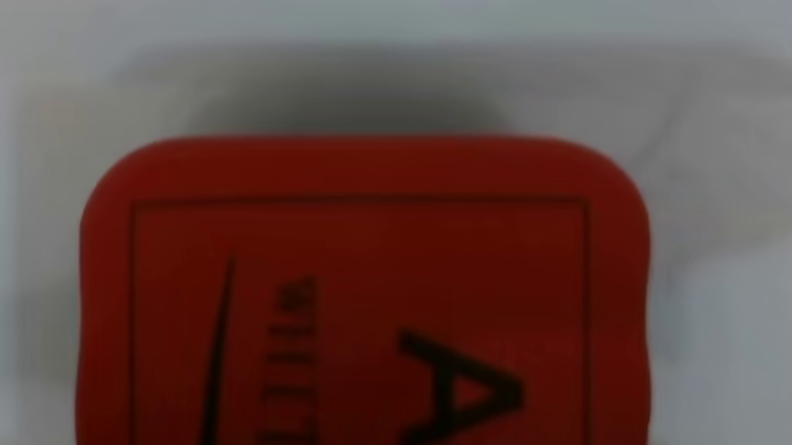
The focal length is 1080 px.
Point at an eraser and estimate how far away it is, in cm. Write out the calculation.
Position in the image: (360, 401)
Opposite edges: (77, 410), (648, 410)
Span in the image = 648 - 77 = 571 px
Actual span ≈ 5.2 cm
Depth = focal length · actual span / span in the image = 1080 · 5.2 / 571 = 9.8 cm
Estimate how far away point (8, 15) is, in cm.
12.6
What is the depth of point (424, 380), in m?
0.099
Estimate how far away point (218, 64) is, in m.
0.129
